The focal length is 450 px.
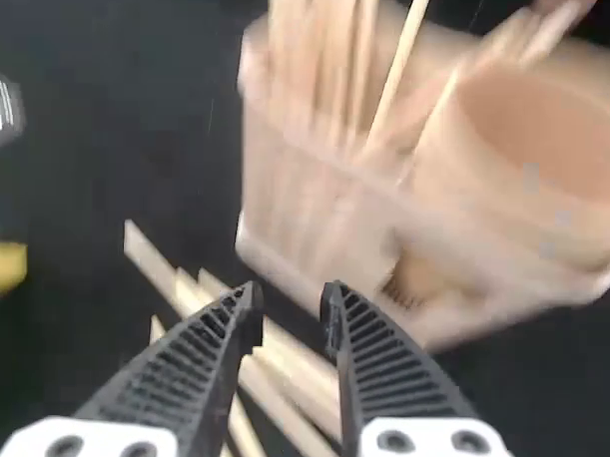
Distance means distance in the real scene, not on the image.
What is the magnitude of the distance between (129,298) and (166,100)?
0.147 metres

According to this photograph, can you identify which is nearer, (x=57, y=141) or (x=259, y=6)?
(x=57, y=141)

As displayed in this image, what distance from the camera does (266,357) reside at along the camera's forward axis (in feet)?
0.866

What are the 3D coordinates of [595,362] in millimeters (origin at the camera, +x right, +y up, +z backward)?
(182, -84, -289)

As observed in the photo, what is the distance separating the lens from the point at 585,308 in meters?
0.302

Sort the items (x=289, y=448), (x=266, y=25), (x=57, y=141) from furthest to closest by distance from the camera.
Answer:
(x=266, y=25) → (x=57, y=141) → (x=289, y=448)

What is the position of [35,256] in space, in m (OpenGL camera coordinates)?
(-0.162, -0.017, -0.270)

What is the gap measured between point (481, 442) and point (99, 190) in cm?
27.7

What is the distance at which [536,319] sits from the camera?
295mm

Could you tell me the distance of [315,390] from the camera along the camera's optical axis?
0.261 metres

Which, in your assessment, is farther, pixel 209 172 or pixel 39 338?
pixel 209 172

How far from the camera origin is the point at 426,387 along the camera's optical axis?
0.295 ft

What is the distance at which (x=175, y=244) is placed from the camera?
0.284 meters

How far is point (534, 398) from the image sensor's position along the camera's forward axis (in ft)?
0.906

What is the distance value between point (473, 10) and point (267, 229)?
0.290 meters

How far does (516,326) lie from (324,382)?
0.128 metres

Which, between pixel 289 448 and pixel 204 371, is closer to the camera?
pixel 204 371

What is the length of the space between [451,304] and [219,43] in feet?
0.876

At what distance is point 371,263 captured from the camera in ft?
0.728

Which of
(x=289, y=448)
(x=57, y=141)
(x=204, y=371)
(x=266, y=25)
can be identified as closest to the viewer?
(x=204, y=371)

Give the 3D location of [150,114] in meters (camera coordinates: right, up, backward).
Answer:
(-0.110, 0.081, -0.319)

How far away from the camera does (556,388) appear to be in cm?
28.0

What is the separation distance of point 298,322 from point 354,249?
76 mm
